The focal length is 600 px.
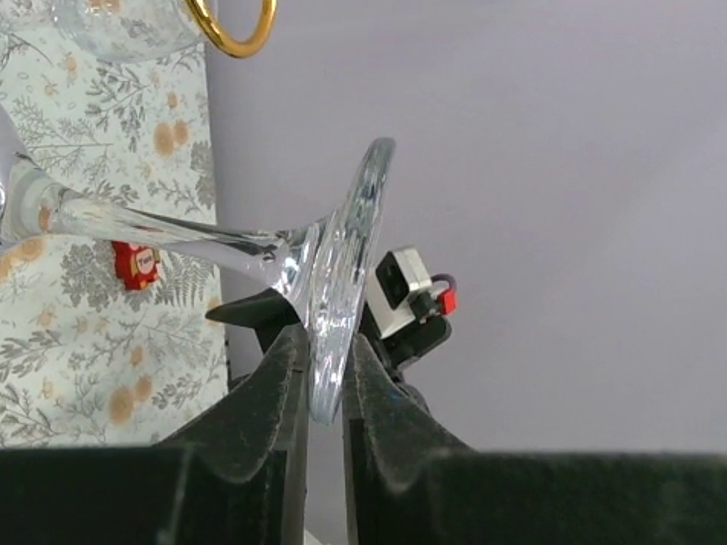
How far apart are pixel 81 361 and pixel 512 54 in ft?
1.94

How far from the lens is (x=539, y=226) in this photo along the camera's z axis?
0.74m

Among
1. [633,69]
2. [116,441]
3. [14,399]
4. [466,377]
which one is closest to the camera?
[14,399]

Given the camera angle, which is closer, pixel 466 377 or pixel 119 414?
pixel 119 414

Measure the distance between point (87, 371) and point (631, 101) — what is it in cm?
64.6

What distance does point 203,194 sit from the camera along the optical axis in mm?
774

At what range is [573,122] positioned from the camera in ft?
2.33

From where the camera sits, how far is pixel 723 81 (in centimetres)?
65.6

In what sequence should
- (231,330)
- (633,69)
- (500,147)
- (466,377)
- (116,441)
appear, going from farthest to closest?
(231,330), (466,377), (500,147), (633,69), (116,441)

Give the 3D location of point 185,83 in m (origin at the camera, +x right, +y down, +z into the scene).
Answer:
(-0.222, -0.236, 0.732)

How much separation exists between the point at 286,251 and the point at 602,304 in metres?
0.67

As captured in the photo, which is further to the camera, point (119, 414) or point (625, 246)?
point (625, 246)

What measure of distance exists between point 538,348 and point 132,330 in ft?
1.60

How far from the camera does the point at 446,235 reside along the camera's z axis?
78.2 centimetres

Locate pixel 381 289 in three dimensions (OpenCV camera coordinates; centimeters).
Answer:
(1.5, 1.5, 52.4)

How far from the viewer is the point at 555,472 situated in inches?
1.33

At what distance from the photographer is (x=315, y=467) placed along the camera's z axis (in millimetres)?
901

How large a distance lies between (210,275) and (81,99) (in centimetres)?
29.5

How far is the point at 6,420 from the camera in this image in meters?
0.47

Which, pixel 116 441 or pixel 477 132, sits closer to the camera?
pixel 116 441

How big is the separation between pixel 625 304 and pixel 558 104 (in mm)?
249

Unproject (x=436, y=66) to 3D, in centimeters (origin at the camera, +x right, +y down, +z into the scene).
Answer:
(9.1, -26.0, 76.0)

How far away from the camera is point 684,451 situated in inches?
29.14
